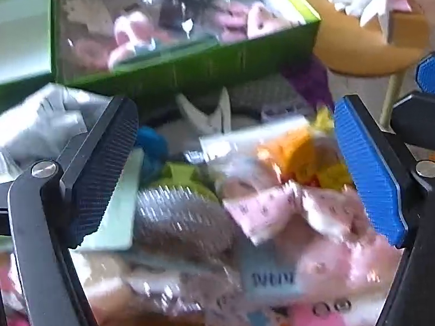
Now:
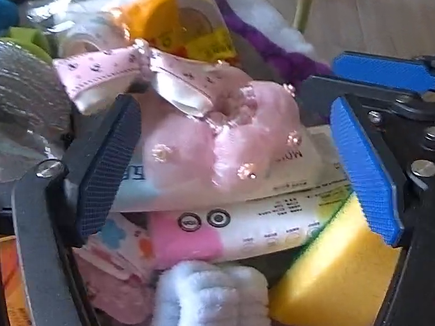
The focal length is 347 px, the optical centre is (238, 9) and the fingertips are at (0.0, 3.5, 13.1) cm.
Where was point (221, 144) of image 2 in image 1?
[355, 258]
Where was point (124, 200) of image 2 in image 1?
[274, 298]
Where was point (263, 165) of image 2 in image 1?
[384, 270]
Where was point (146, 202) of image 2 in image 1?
[292, 299]
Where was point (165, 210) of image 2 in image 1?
[304, 302]
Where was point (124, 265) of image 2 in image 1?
out of view
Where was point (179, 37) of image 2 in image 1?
[313, 168]
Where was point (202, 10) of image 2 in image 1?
[332, 147]
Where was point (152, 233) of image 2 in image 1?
[292, 320]
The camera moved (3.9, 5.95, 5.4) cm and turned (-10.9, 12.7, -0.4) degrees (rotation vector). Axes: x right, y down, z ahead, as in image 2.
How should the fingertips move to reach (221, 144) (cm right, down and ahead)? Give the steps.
In image 1: (355, 258)
Lens distortion: too large to triangulate
Depth ≈ 15.2 cm
Right of the camera ≈ -0.8 cm
Down from the camera ≈ 6.3 cm
From the fingertips = (right, down, depth) - fingertips = (-0.8, 6.3, 15.2) - (0.0, 3.5, 13.1) = (-0.8, 2.8, 2.1) cm
Between the fingers? no
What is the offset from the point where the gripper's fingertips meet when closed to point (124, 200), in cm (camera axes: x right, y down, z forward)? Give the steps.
In image 1: (274, 298)
Lens distortion: too large to triangulate
Depth ≈ 14.6 cm
Right of the camera ≈ -5.7 cm
Down from the camera ≈ 9.5 cm
From the fingertips = (right, down, depth) - fingertips = (-5.7, 9.5, 14.6) - (0.0, 3.5, 13.1) = (-5.7, 6.0, 1.5) cm
Between the fingers? no
